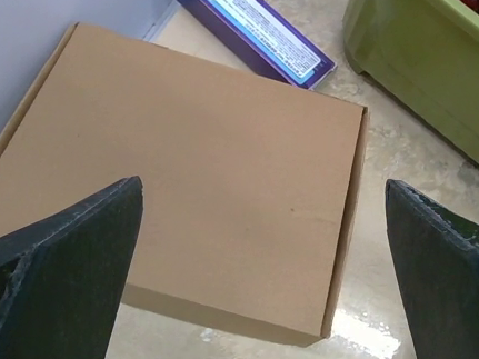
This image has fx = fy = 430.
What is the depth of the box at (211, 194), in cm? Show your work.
Real span ≈ 26.4 cm
Endpoints: (2, 132), (349, 236)
Apparent span = √((349 − 2)² + (236 − 132)²) = 362 px
Distance from the camera = focal length × real span ÷ apparent span = 430 × 26.4 ÷ 362 = 31.4 cm
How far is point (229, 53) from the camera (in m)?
0.439
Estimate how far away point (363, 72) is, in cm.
45.9
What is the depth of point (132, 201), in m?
0.138
